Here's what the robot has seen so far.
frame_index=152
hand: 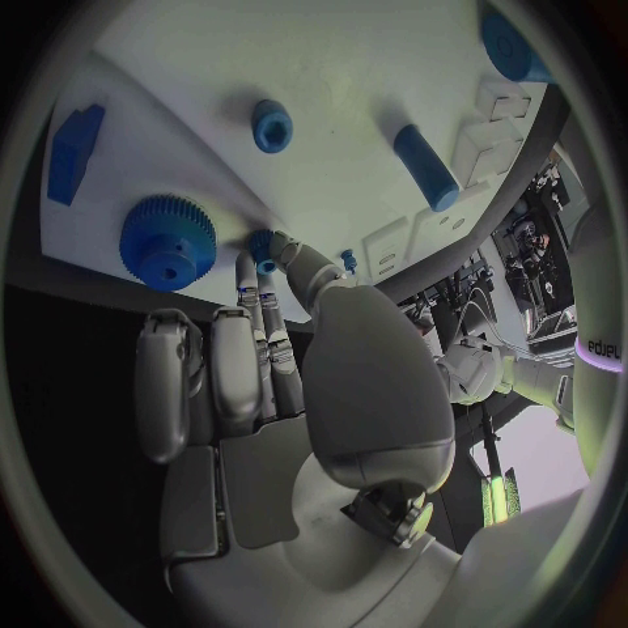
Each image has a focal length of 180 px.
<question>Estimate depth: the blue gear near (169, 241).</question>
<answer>7.2 centimetres</answer>
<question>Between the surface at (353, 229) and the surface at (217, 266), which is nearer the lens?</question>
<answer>the surface at (217, 266)</answer>
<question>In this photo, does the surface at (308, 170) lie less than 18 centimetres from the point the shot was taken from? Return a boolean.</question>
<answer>true</answer>
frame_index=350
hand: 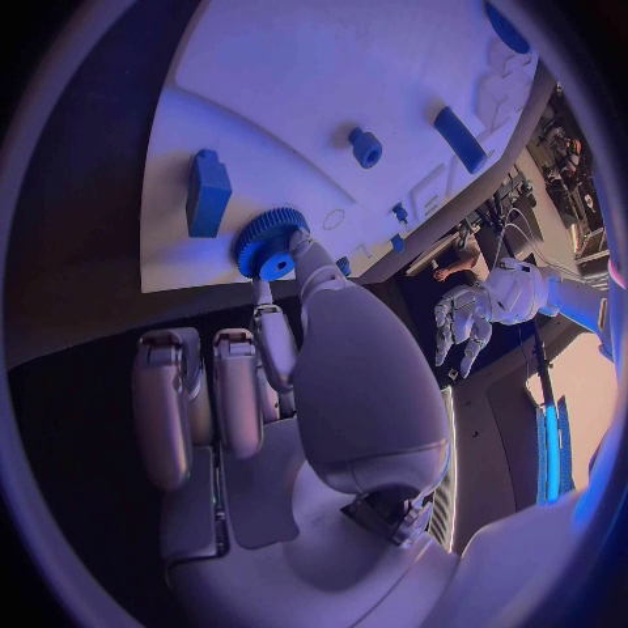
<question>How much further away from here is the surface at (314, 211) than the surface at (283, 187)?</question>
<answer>3.5 centimetres</answer>
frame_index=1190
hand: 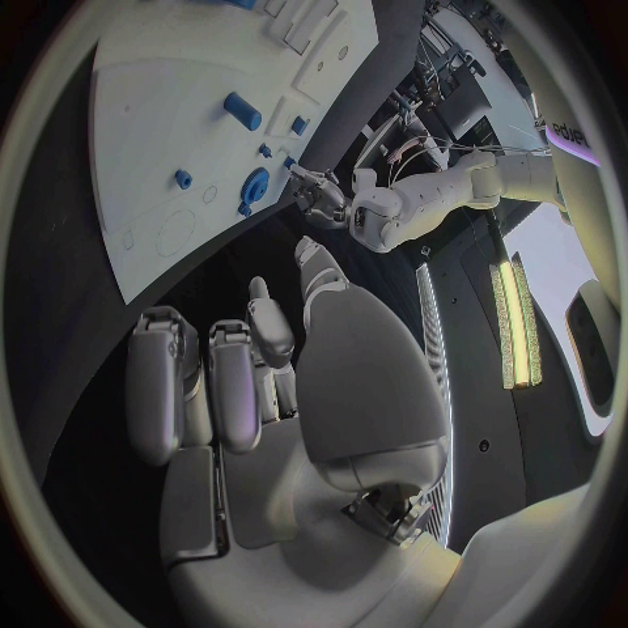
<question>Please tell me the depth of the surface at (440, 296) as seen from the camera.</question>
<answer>185.9 centimetres</answer>
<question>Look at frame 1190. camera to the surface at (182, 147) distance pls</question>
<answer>10.2 centimetres</answer>
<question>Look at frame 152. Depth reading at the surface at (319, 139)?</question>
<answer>6.4 centimetres</answer>
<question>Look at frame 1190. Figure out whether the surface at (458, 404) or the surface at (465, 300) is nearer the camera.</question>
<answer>the surface at (458, 404)</answer>
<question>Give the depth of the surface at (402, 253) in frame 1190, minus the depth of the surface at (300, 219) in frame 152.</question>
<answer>240.7 centimetres</answer>
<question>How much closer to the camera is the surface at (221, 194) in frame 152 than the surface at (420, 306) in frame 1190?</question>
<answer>200.5 centimetres</answer>
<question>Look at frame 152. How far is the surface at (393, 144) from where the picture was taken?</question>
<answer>7.2 centimetres</answer>
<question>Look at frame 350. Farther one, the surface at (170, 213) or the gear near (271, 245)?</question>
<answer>the gear near (271, 245)</answer>
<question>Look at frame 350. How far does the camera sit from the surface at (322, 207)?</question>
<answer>12.9 centimetres</answer>
